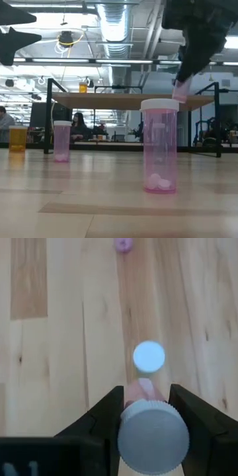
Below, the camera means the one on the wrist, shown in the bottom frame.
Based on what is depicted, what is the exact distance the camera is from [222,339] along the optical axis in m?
0.235

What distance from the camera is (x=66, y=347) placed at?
0.249 metres

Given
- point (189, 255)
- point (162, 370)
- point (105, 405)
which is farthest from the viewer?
point (189, 255)

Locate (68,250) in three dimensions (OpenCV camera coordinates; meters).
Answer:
(-0.064, -0.135, 0.272)

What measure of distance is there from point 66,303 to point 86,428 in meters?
0.221

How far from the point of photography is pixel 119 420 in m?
0.081

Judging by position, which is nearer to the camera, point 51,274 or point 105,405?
point 105,405

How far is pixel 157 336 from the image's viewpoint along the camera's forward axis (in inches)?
9.52

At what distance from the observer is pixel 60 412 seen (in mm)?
236

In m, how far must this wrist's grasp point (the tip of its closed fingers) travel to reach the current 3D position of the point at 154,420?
0.036

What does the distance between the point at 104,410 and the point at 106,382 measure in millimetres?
163

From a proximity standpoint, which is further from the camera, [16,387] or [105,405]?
[16,387]

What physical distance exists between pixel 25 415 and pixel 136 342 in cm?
14.8

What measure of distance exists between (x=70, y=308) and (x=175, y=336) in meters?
0.128

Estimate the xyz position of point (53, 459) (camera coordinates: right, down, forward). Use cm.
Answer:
(-1.1, 1.7, 3.6)

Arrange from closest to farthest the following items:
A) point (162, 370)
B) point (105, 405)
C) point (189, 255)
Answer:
1. point (105, 405)
2. point (162, 370)
3. point (189, 255)

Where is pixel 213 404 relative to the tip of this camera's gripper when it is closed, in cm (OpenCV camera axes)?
(8.7, 3.1, 11.5)

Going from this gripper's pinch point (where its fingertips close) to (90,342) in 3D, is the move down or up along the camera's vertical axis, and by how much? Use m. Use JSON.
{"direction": "up", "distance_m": 0.035}

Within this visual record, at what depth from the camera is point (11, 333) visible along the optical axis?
25.8 cm

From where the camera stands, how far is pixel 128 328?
0.246 metres

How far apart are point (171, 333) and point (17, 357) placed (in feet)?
0.592

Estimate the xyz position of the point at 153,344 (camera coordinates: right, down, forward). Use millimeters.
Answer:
(29, -10, 178)

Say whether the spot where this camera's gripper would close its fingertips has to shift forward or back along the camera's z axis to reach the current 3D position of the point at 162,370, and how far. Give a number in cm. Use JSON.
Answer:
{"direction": "forward", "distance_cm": 12.6}

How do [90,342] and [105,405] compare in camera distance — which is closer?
[105,405]

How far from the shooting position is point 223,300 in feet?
0.794

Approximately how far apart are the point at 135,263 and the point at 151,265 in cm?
2.0

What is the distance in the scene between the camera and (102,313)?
9.94 inches
